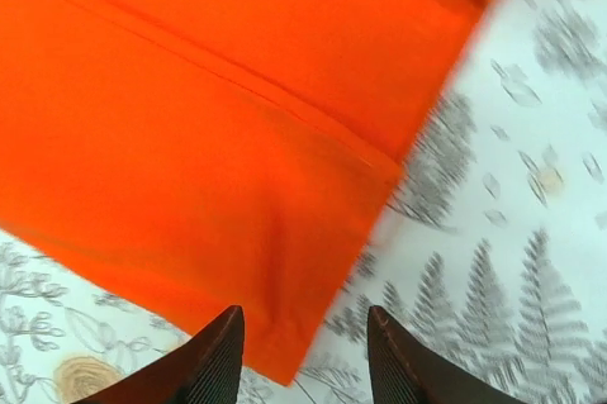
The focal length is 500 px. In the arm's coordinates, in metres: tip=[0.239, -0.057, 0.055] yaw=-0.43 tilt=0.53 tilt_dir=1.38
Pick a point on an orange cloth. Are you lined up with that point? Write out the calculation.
Orange cloth: pixel (188, 118)
Spot straight below the gripper: (321, 260)
Offset right in the picture ≈ -0.048 m
Offset up in the picture ≈ 0.052 m
Picture right, in the arm's axes = (cos(yaw), sin(yaw)) = (cos(-0.43), sin(-0.43)) = (0.909, -0.417)
Picture up, in the arm's axes = (-sin(yaw), cos(yaw)) = (0.417, 0.909)
Move = offset right × picture right + offset up × picture up = -0.048 × (0.909, -0.417) + 0.052 × (0.417, 0.909) = (-0.022, 0.067) m
Target = tip + move = (0.239, -0.057) + (-0.022, 0.067) = (0.217, 0.010) m
Distance to move = √((-0.022)² + 0.067²) = 0.071 m
Lined up (within 0.02 m)? 0.071 ≥ 0.02, so no
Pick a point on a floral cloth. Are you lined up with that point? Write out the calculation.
Floral cloth: pixel (543, 248)
Spot straight below the gripper: (321, 260)
Offset right in the picture ≈ 0.081 m
Offset up in the picture ≈ 0.008 m
Picture right, in the arm's axes = (cos(yaw), sin(yaw)) = (cos(-0.43), sin(-0.43)) = (0.909, -0.417)
Picture up, in the arm's axes = (-sin(yaw), cos(yaw)) = (0.417, 0.909)
Move = offset right × picture right + offset up × picture up = 0.081 × (0.909, -0.417) + 0.008 × (0.417, 0.909) = (0.077, -0.027) m
Target = tip + move = (0.239, -0.057) + (0.077, -0.027) = (0.316, -0.084) m
Distance to move = √(0.077² + (-0.027)²) = 0.082 m
Lined up (within 0.02 m)? 0.082 ≥ 0.02, so no
